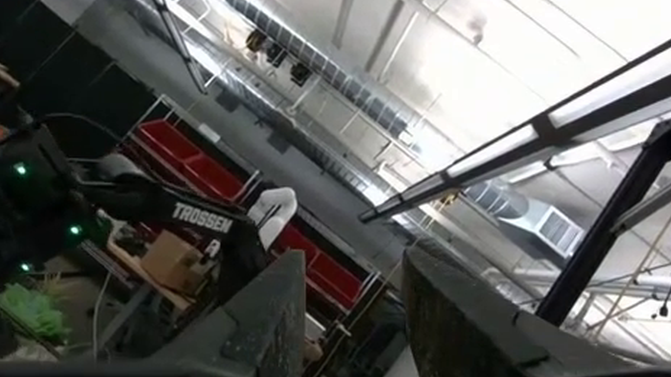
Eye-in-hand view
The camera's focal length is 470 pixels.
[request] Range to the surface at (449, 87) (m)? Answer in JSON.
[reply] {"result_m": 3.80}
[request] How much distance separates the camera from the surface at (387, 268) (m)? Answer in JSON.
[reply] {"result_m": 5.25}
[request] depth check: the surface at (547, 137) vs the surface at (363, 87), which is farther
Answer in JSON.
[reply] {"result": "surface at (363, 87)"}
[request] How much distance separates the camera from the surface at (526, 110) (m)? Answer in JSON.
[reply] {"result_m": 3.39}
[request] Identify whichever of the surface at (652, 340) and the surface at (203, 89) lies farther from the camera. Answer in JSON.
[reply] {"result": "surface at (203, 89)"}
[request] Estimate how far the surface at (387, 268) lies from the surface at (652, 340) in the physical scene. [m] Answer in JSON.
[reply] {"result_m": 2.46}
